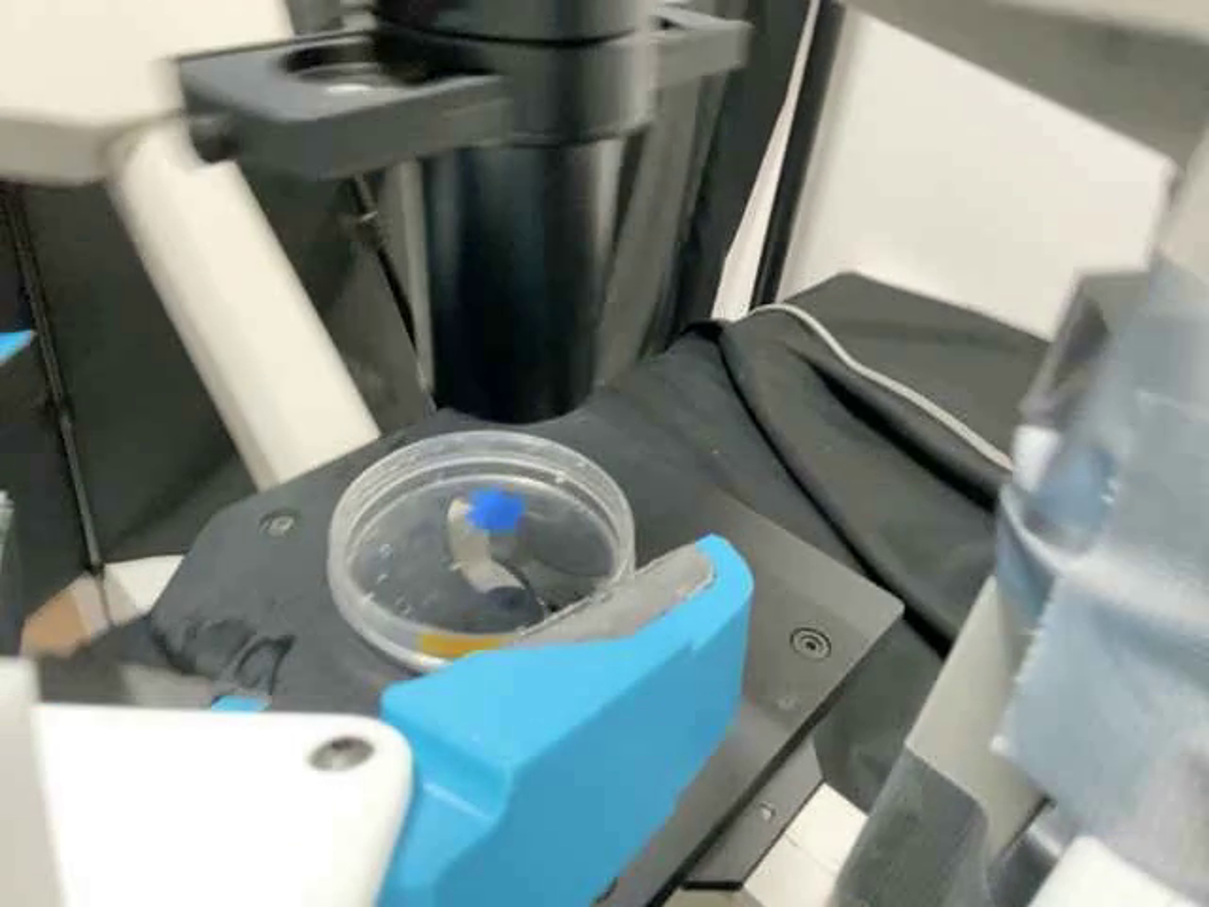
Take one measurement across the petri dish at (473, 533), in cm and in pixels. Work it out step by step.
Actual size ≈ 9.7 cm
Edges: (337, 605), (603, 471)
Size in pixels = √((603 − 337)² + (605 − 471)²) = 298 px
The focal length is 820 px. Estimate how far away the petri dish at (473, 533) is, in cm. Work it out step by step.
Distance from the camera = focal length × actual size ÷ size in pixels = 820 × 9.7 ÷ 298 = 26.7 cm
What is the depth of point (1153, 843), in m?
0.089
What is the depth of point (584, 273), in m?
0.189
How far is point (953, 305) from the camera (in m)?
0.788
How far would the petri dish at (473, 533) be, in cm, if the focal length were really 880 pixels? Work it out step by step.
Distance from the camera = focal length × actual size ÷ size in pixels = 880 × 9.7 ÷ 298 = 28.6 cm
